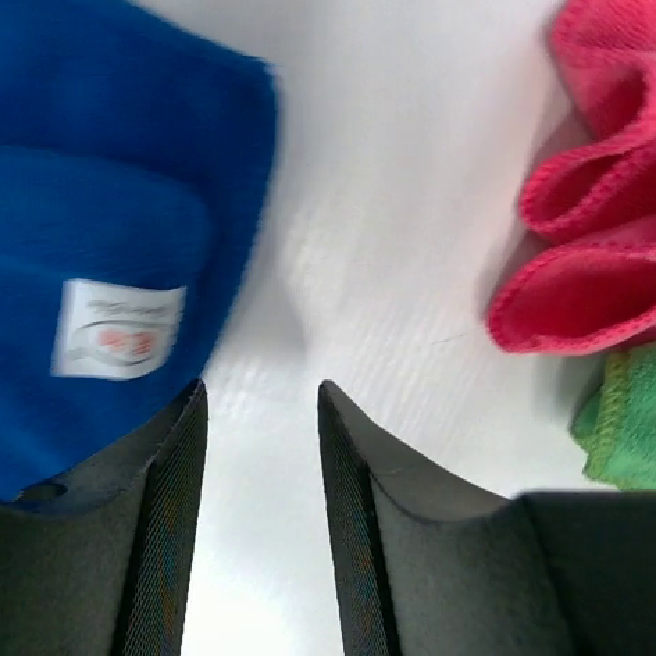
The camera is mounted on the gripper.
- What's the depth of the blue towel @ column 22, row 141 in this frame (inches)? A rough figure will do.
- 5 in
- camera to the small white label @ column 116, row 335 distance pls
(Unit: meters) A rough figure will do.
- 0.14 m
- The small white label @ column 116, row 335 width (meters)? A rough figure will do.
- 0.03 m
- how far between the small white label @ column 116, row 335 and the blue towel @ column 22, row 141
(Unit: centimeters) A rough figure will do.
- 5 cm
